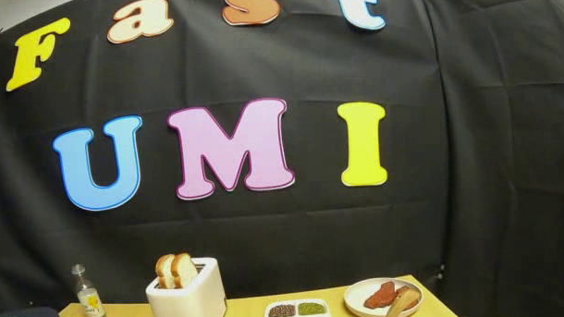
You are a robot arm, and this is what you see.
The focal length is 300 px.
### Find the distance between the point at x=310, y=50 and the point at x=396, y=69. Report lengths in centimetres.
Around 33.7 cm, point to point.

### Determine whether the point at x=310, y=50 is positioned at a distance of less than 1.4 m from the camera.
yes

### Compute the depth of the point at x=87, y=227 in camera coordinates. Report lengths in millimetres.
The point at x=87, y=227 sits about 772 mm away.

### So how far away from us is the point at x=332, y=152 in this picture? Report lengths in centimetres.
Depth: 94.4 cm.

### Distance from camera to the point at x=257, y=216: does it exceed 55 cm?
yes

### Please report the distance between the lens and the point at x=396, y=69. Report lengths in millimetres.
1031 mm or so.

